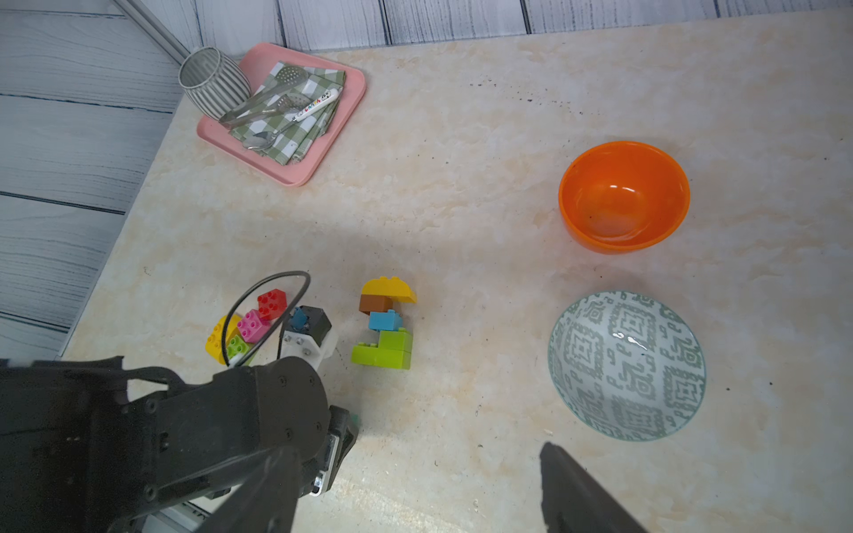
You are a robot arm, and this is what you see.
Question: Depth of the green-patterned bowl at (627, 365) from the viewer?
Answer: ~28.3 cm

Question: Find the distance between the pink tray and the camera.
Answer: ~48.5 cm

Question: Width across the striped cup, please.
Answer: ~9.3 cm

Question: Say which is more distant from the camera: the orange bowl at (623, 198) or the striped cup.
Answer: The striped cup

